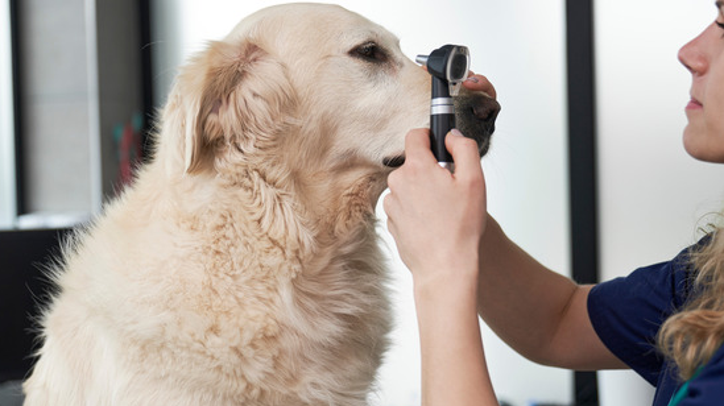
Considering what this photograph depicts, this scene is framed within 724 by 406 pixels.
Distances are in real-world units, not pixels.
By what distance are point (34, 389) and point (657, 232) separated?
2161 mm

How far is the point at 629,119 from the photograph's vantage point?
278 centimetres

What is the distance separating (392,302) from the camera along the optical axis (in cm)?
133

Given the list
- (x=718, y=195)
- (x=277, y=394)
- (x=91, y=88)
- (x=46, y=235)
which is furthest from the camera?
(x=91, y=88)

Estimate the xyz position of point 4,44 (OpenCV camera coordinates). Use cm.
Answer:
(-138, -62, 311)

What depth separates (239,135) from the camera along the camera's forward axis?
1.21 metres

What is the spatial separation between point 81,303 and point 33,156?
2.23m

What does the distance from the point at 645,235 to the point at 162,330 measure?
2110 millimetres

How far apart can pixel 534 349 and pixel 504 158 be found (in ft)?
5.44

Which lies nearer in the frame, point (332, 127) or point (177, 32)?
point (332, 127)

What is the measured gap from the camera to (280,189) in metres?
1.22

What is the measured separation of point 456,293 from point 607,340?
1.49ft

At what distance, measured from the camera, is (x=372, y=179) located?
126cm

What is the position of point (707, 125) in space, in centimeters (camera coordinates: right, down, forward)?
(39, -9, 91)

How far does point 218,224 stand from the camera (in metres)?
1.16

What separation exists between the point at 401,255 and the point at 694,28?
7.02 ft

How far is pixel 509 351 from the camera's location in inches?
115

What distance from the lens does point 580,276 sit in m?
2.87

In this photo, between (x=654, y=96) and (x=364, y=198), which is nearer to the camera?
(x=364, y=198)

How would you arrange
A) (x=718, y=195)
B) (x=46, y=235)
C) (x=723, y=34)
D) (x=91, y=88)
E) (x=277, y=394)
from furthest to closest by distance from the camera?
(x=91, y=88) > (x=718, y=195) > (x=46, y=235) > (x=277, y=394) > (x=723, y=34)

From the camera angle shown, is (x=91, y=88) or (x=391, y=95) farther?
(x=91, y=88)

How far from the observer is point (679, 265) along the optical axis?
117cm

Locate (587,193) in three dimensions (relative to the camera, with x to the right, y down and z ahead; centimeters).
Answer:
(79, -3, 284)
